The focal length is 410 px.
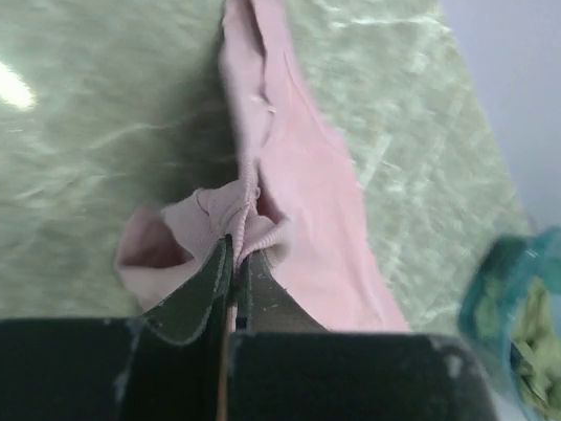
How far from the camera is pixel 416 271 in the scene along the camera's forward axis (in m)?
0.564

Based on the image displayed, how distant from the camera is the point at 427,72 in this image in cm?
50.4

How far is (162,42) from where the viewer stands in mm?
296

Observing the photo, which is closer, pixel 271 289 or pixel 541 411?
pixel 271 289

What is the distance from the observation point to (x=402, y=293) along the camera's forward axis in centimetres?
55.4

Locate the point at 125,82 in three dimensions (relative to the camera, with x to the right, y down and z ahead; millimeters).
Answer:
(-111, -92, 285)

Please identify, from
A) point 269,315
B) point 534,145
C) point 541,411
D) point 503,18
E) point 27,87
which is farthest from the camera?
point 541,411

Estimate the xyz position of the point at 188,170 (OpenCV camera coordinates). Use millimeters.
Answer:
(-74, -33, 328)

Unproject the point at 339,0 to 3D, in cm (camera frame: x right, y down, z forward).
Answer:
(5.7, -20.4, 39.6)

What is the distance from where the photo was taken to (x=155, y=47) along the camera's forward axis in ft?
0.963

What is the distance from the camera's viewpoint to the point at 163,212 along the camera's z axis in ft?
1.023

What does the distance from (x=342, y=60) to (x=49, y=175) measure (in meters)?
0.292

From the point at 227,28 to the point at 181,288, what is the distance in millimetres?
280

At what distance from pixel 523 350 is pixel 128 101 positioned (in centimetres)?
72.4

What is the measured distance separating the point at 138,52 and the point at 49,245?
0.491 feet

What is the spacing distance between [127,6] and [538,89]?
50.0 centimetres

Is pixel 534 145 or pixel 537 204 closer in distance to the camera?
pixel 534 145

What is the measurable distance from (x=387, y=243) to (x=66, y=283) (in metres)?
0.365

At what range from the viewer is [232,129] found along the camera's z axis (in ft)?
1.135

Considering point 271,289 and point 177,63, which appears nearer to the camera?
point 271,289

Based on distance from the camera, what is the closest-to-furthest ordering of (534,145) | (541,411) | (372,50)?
1. (372,50)
2. (534,145)
3. (541,411)

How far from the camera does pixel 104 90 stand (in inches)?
10.89

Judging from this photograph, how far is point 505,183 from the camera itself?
0.685 m
